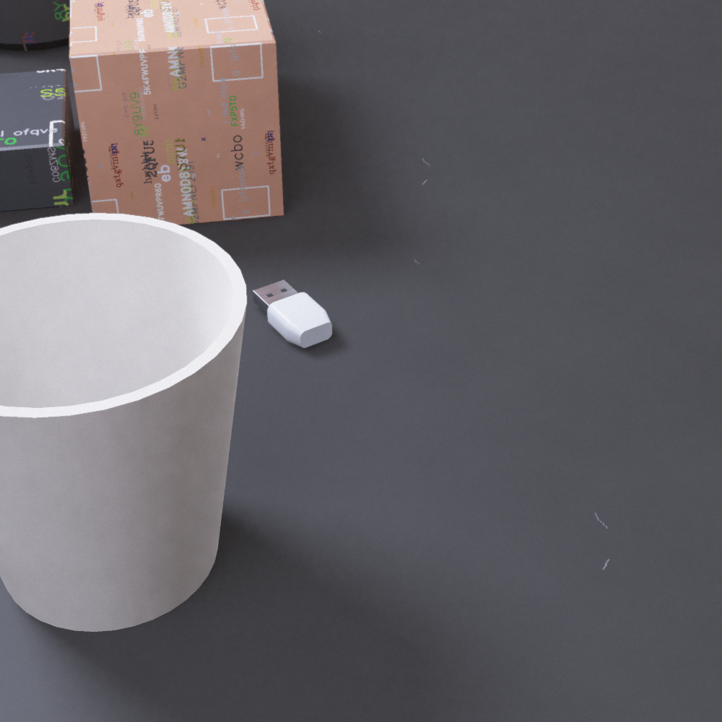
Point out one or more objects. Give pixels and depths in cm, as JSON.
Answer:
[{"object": "cup", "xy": [124, 461], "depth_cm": 27.1}, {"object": "box", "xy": [178, 108], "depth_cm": 43.6}]

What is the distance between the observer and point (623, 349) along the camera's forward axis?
403mm

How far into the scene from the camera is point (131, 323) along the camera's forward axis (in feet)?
1.08

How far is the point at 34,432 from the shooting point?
25.9 cm

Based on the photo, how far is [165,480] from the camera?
0.28 meters

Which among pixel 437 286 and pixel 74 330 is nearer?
pixel 74 330

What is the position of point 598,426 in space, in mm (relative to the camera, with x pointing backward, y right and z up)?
(-374, 69, -19)

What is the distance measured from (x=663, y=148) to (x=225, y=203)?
0.585ft

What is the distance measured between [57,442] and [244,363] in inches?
5.51

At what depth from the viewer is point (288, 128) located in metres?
0.53

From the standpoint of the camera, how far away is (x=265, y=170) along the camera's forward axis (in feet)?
1.50

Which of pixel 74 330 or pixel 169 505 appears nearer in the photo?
pixel 169 505

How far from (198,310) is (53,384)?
48 millimetres

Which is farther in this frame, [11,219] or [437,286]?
[11,219]

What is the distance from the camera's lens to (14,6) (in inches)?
22.36

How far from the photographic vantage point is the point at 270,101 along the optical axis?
44.0 centimetres

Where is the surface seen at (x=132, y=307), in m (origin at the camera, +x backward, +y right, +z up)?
(-0.327, -0.058, 0.014)

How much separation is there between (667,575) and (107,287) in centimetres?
16.0
